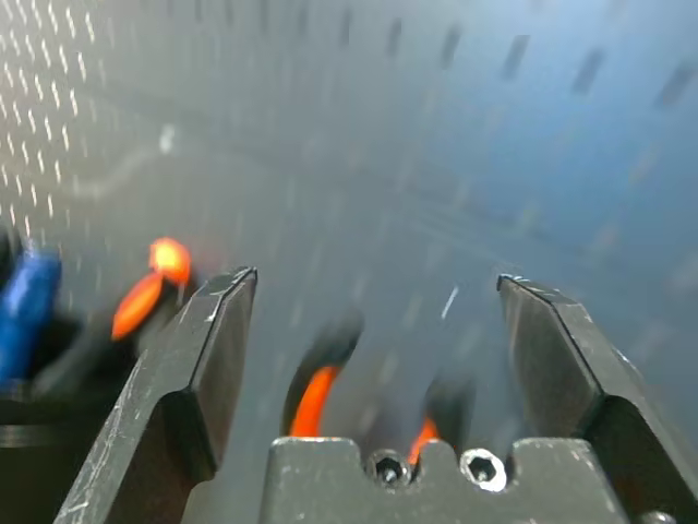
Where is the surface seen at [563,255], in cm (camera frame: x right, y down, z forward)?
(7.8, -0.2, 14.8)

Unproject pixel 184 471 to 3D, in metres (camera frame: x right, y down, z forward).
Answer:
(-0.030, 0.040, 0.083)

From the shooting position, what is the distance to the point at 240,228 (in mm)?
224

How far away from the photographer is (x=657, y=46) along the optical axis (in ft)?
0.448

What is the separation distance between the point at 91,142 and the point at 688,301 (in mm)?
335

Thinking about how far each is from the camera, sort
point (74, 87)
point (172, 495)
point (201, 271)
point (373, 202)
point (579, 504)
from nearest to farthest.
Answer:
1. point (579, 504)
2. point (172, 495)
3. point (373, 202)
4. point (201, 271)
5. point (74, 87)

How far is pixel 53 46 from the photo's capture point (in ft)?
1.045

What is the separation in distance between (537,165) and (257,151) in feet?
0.431

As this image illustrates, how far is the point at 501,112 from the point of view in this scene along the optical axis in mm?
161

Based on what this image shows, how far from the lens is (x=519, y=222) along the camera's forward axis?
0.156 metres

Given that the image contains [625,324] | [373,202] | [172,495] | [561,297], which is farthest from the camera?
[373,202]

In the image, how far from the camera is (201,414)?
0.260 feet

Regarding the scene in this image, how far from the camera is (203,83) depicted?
23.9 cm

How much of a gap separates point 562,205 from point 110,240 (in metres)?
0.263

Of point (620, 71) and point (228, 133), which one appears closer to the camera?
point (620, 71)

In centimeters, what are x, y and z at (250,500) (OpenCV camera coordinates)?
(-4.5, 12.1, 21.9)

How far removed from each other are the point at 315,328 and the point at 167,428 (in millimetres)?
125

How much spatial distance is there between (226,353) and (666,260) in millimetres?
135

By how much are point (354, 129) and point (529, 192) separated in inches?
3.11

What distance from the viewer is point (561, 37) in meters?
0.151

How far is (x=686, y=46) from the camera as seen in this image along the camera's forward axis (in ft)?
0.435

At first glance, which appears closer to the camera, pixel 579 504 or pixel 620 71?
pixel 579 504

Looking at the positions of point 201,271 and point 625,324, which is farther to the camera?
point 201,271
